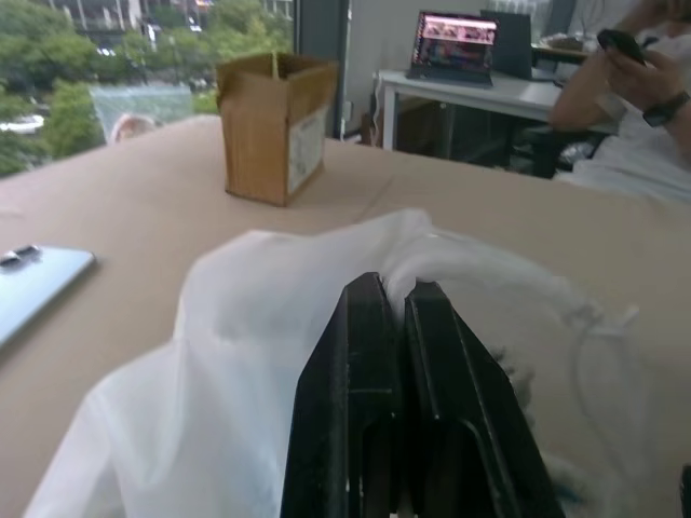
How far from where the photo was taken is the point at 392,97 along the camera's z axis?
46.75 inches

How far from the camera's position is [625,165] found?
928 millimetres

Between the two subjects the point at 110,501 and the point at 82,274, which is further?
the point at 82,274

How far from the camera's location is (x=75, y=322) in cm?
29.1

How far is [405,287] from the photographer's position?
0.288ft

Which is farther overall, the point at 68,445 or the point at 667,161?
the point at 667,161

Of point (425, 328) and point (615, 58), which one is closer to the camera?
point (425, 328)

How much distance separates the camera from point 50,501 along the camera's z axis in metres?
0.17

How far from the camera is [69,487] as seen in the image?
167mm

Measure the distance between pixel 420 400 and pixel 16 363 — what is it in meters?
0.28

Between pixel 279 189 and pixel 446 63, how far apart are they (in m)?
0.99

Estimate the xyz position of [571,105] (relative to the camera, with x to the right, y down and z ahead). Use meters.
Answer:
(0.539, -0.375, 0.984)

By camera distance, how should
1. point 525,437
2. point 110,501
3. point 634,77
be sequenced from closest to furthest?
point 525,437 < point 110,501 < point 634,77

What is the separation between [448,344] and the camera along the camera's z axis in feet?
0.22

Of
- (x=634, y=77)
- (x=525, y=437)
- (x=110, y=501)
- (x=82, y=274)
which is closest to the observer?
(x=525, y=437)

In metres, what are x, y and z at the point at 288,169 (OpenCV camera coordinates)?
(-0.058, -0.100, 0.452)

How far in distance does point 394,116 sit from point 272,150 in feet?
2.86

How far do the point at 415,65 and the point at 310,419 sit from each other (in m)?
1.34

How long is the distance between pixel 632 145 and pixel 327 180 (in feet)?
2.56

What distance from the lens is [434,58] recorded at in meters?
1.22

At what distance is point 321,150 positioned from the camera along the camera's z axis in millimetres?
548

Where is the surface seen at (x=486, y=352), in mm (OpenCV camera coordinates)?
(23, 14, 68)
